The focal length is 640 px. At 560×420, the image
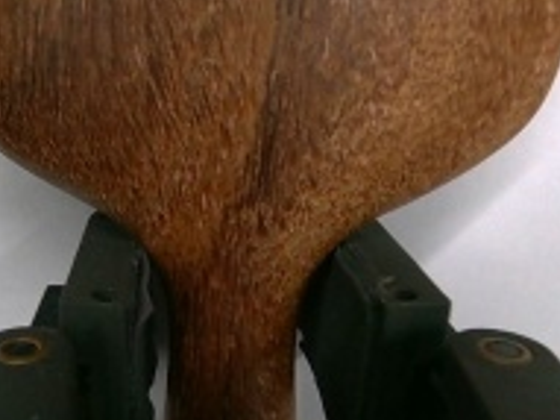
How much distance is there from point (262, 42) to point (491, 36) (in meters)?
0.025

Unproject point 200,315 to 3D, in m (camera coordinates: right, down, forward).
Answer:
(-0.009, 0.012, 0.074)

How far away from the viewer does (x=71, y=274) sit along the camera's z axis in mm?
69

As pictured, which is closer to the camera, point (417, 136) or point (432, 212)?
point (417, 136)

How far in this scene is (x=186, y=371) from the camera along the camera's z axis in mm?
76

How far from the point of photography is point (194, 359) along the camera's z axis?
0.075 m

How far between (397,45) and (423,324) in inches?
1.16

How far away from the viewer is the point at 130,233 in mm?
74

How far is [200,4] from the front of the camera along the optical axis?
0.217 feet

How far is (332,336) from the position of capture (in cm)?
7.8

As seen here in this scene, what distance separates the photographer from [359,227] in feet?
0.259

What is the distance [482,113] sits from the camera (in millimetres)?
75

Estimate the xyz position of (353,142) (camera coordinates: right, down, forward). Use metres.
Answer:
(0.008, -0.007, 0.072)

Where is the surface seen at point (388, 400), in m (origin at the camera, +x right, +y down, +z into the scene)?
(0.012, 0.021, 0.071)

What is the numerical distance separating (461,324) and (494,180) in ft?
0.084

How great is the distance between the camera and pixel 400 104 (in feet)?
0.235

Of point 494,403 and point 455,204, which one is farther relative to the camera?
point 455,204
